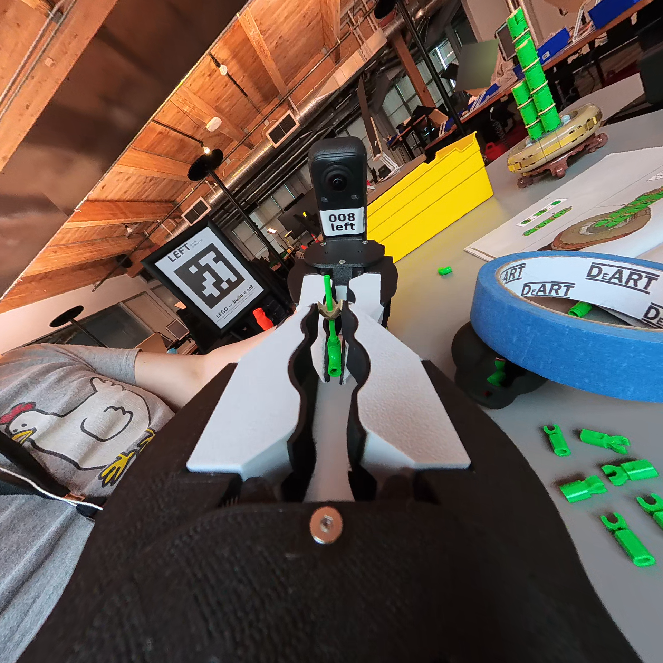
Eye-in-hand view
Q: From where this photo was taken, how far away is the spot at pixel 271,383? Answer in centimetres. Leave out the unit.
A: 8.6
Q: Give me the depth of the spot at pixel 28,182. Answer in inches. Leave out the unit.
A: 103.0
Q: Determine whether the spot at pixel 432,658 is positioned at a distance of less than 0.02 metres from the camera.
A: nope
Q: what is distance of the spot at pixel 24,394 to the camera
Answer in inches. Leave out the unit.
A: 12.0
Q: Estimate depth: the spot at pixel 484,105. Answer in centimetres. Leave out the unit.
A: 256.0
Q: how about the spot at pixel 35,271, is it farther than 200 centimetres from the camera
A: yep
